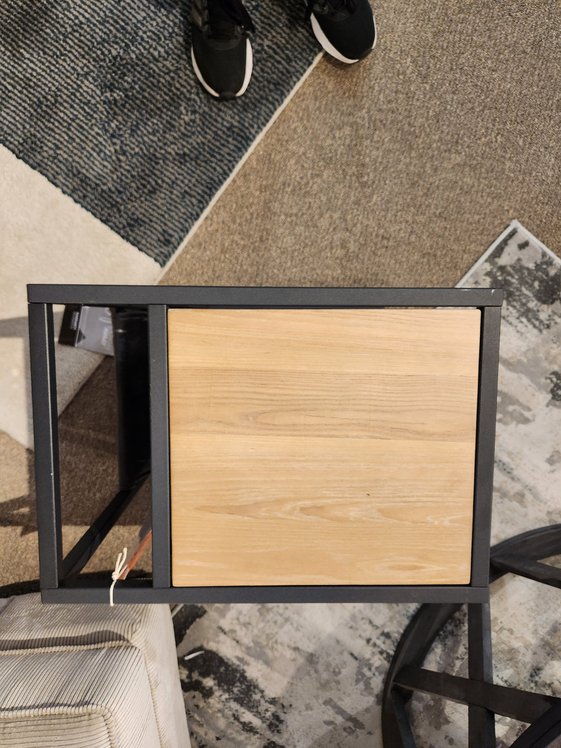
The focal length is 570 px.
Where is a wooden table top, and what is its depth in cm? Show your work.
Position in the image: (322, 445)
Endpoints: (172, 458), (475, 434)
Size in the image = sqrt((475 - 172)^2 + (458 - 434)^2) = 304 px
Actual size: about 29.4 cm
Distance = focal length * actual size / size in the image = 570 * 29.4 / 304 = 55.1 cm
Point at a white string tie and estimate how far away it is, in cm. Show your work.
Position in the image: (118, 573)
Endpoints: (109, 604), (124, 548)
Size in the image = sqrt((124 - 109)^2 + (604 - 548)^2) = 58 px
Actual size: about 5.7 cm
Distance = focal length * actual size / size in the image = 570 * 5.7 / 58 = 56.0 cm
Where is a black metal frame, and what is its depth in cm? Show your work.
Position in the image: (159, 438)
Endpoints: (35, 457), (495, 412)
Size in the image = sqrt((495 - 35)^2 + (457 - 412)^2) = 462 px
Actual size: about 44.2 cm
Distance = focal length * actual size / size in the image = 570 * 44.2 / 462 = 54.5 cm
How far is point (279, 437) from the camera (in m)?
0.552
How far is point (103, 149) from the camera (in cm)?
83.0
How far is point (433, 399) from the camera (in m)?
0.551
